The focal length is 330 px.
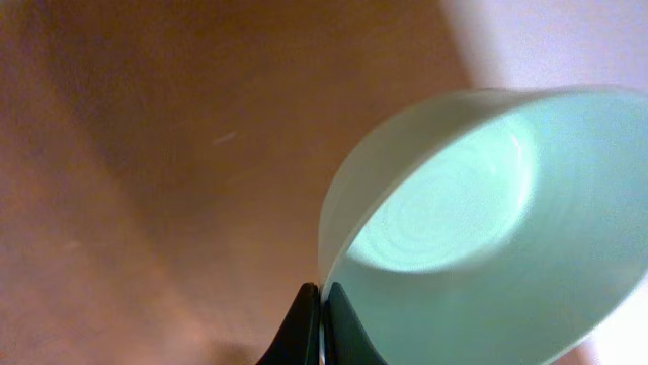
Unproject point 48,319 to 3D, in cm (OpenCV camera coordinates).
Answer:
(-22.9, 11.3, 26.9)

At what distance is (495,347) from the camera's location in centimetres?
13.7

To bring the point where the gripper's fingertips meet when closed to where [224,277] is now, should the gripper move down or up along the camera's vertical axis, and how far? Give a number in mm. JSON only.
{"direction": "down", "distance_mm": 55}

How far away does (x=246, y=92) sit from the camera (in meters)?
0.309

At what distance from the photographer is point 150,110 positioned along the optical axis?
0.284 meters

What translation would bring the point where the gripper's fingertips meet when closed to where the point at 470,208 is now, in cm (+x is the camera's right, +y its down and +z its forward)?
(6.3, -2.3, 4.6)

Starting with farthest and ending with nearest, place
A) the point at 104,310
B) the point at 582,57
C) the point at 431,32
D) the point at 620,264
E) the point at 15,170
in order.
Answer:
the point at 431,32 > the point at 582,57 > the point at 104,310 > the point at 15,170 > the point at 620,264

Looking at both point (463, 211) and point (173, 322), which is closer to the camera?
point (463, 211)

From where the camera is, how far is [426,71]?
1.214 feet

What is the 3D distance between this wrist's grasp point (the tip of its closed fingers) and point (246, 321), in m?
0.258

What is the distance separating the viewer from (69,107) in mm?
266

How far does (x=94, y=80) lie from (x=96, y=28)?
0.042m

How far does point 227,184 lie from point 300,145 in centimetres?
8.0

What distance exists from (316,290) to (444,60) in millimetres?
364

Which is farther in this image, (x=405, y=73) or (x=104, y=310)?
(x=405, y=73)

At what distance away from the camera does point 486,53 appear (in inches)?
15.31

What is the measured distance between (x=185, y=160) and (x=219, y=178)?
3.3cm

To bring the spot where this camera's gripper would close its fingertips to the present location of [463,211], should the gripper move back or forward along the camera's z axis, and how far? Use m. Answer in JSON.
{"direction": "forward", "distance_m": 0.046}

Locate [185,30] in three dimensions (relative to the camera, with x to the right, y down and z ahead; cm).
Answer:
(-12.4, -13.5, 29.0)

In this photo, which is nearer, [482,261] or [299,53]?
[482,261]

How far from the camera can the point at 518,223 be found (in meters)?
0.147

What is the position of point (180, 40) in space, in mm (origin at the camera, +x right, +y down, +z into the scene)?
(-128, -127, 289)

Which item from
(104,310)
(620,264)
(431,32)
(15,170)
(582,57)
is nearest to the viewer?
(620,264)

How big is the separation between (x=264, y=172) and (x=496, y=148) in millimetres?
227

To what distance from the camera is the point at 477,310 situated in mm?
145

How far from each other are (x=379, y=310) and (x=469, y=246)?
0.167 ft

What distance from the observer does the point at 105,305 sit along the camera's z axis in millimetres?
281
